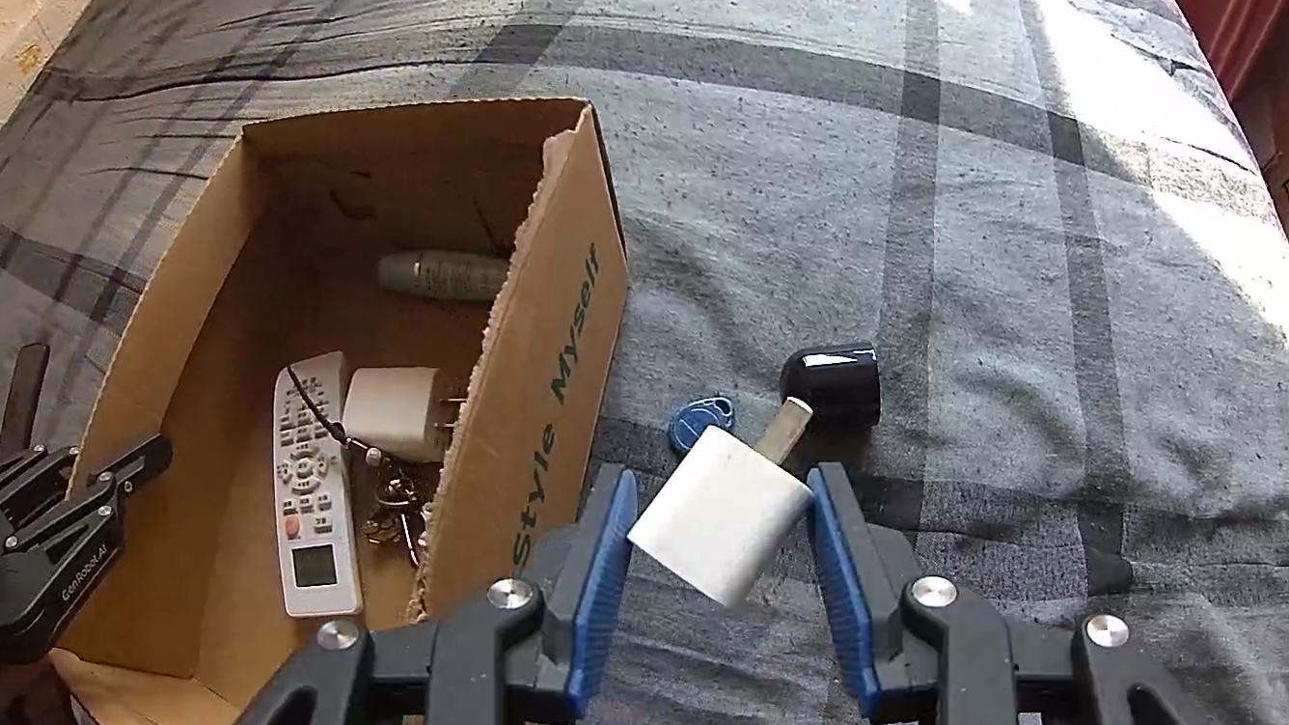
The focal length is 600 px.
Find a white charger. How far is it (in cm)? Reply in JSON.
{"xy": [725, 509], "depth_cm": 10.9}
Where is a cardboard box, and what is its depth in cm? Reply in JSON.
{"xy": [263, 278], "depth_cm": 26.3}
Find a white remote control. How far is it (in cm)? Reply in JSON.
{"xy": [317, 561], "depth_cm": 21.4}
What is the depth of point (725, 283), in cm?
30.2
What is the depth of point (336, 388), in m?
0.249
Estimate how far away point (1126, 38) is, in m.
0.446
